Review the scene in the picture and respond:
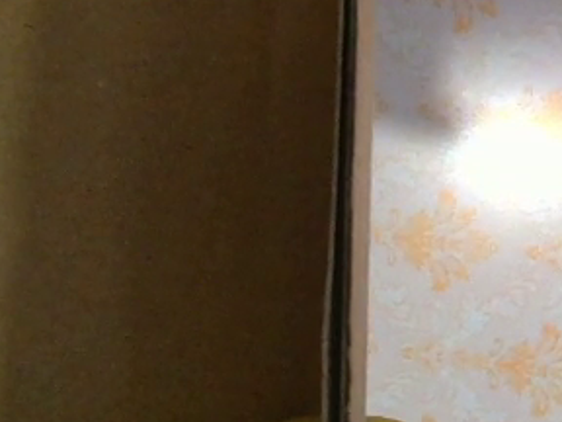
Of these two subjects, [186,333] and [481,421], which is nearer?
[186,333]

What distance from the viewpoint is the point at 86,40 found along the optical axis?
0.359 feet

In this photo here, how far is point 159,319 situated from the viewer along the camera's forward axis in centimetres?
11.0

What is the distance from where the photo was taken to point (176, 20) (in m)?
0.110

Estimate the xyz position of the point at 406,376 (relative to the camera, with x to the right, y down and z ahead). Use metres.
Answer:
(0.073, 0.095, 0.442)

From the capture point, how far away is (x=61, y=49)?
10.9 cm

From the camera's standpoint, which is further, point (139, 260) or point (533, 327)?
point (533, 327)

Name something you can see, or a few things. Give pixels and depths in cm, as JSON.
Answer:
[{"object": "paper box", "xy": [12, 96], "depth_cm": 10.9}]

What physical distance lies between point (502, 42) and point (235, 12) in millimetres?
273

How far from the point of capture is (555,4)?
1.113 feet

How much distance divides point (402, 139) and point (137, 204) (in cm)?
29.0

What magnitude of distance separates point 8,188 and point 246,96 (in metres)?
0.035

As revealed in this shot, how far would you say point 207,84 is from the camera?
11.0 centimetres

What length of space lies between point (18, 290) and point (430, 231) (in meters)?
0.313

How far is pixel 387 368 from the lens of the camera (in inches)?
17.47

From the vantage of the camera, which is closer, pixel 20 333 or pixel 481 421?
pixel 20 333

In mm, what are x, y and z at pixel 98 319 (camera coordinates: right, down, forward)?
(-25, 15, 111)

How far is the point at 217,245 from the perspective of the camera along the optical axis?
0.110 metres
